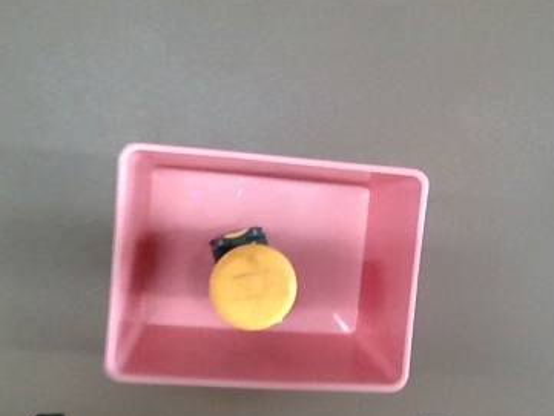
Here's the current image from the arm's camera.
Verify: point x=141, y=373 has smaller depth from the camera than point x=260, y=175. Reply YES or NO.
YES
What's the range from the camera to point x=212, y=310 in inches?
13.5 inches
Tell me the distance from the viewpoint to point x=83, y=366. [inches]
13.2 inches
